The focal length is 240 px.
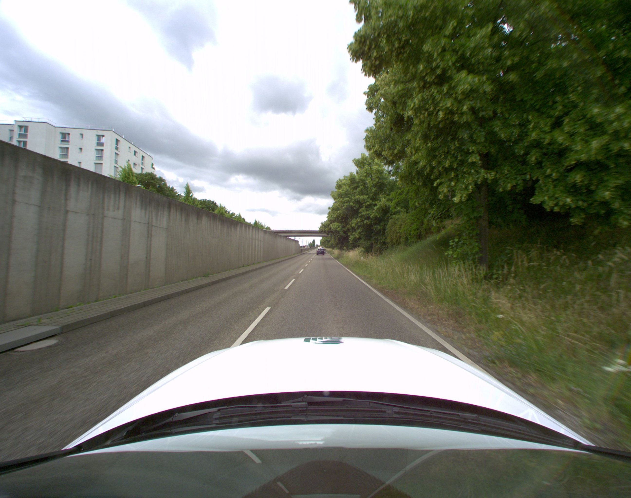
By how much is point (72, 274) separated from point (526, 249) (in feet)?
35.8

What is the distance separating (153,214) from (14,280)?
414cm

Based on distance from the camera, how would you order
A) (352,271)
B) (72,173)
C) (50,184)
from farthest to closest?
(352,271)
(72,173)
(50,184)

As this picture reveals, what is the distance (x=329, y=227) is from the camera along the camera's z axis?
34.0m

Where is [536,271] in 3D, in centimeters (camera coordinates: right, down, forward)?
(513, 56, 559)

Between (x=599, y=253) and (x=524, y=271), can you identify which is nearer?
(x=599, y=253)

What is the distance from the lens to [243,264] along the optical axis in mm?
17858

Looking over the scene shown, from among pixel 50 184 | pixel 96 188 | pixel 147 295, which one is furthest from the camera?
pixel 147 295

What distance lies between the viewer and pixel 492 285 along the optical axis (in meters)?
5.89

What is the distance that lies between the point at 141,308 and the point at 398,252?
46.2 ft

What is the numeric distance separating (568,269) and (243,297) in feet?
27.1

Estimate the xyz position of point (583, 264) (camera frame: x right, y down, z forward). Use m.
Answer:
(5.33, 0.34, 4.77)

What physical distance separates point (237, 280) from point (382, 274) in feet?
24.2

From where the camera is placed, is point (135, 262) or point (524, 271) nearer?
point (524, 271)

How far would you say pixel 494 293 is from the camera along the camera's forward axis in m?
4.76

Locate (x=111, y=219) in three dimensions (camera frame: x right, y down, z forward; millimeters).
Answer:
(-5810, -768, 6570)

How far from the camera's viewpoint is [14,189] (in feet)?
14.6

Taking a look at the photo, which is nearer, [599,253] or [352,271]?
[599,253]

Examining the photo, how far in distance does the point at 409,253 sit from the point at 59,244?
13.1 meters

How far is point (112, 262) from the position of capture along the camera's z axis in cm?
666

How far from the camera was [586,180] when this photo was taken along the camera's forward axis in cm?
433

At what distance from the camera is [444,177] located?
5.54 metres

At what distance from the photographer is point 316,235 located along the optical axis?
68274 millimetres
